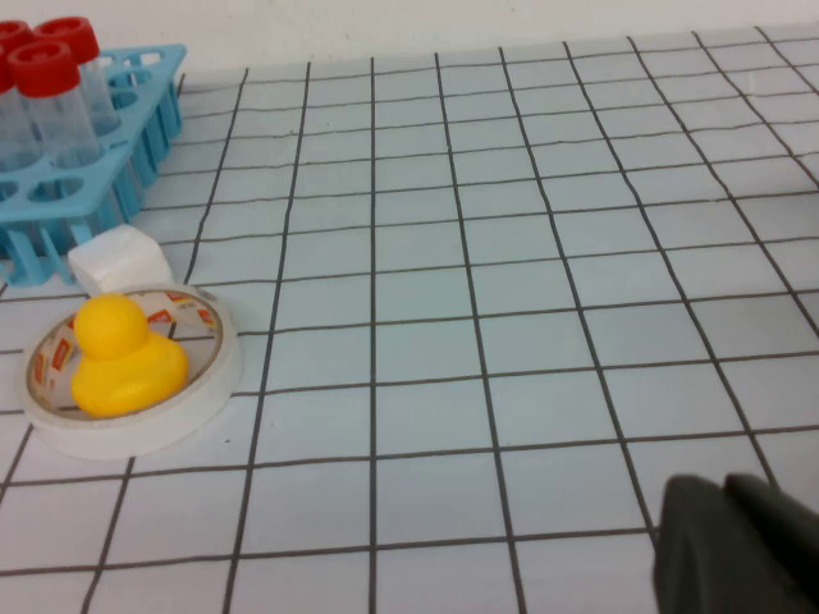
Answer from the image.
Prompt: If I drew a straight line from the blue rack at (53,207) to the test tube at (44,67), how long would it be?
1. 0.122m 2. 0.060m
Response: 2

